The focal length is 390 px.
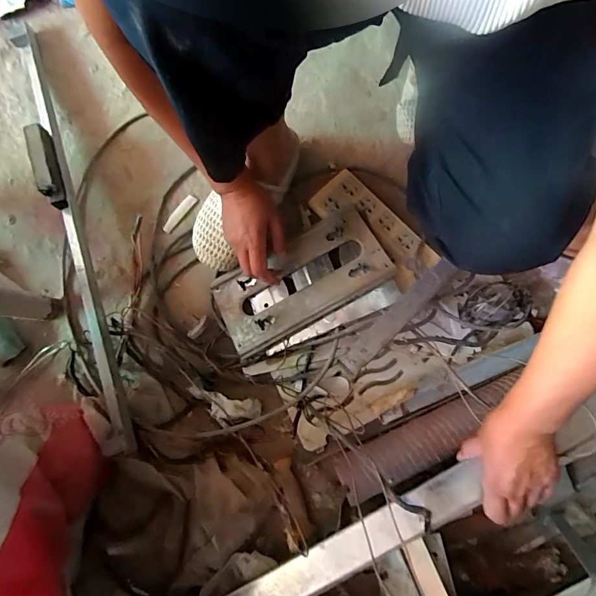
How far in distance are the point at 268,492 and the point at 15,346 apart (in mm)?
420

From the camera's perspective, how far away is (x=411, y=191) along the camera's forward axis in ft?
1.433

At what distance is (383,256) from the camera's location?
0.563 meters

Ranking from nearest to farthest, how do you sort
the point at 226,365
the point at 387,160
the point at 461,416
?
the point at 461,416, the point at 226,365, the point at 387,160

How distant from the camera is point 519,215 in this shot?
0.360 metres

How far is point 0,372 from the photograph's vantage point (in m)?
0.605

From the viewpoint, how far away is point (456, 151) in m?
0.375

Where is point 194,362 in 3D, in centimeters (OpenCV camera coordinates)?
(-14.7, 9.0, 57.7)

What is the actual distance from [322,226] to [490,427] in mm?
354

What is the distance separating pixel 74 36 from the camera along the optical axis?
69.3 centimetres

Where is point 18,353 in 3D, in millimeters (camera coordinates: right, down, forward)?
(-410, 78, 597)

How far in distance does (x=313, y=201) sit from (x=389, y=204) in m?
0.130

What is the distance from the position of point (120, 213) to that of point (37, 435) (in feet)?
1.136

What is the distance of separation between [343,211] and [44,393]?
0.512 m

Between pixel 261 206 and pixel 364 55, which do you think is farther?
pixel 364 55

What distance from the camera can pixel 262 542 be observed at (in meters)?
0.563

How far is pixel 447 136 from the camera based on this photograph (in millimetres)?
378

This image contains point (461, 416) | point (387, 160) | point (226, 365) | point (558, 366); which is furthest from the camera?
point (387, 160)

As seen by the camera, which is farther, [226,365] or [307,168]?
[307,168]

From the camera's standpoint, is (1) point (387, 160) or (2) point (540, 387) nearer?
(2) point (540, 387)

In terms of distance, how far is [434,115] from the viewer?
38.6cm

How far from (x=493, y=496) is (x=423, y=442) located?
4.34 inches

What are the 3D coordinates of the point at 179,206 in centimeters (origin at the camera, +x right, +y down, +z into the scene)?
(-19.7, -15.7, 65.3)
